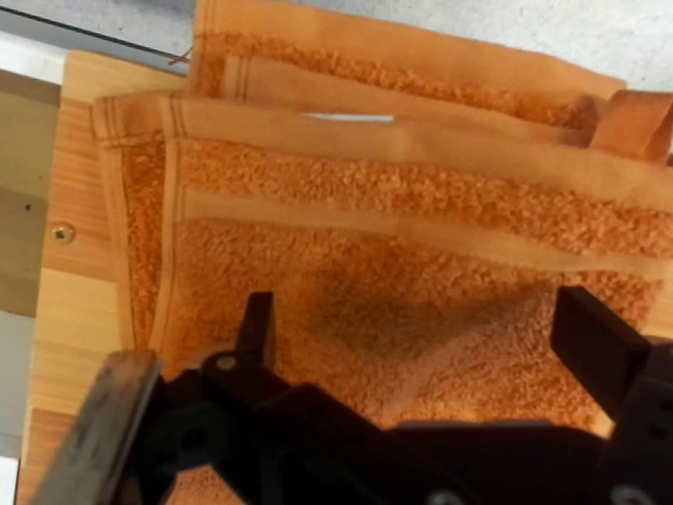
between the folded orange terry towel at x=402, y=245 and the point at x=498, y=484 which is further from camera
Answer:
The folded orange terry towel at x=402, y=245
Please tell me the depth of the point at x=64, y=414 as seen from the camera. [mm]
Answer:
203 millimeters
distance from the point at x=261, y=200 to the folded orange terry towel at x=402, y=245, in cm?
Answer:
4.9 centimeters
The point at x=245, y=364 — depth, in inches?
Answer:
4.5 inches
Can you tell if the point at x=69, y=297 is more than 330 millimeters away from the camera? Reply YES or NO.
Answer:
NO
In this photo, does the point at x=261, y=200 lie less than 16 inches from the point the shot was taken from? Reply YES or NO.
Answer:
YES
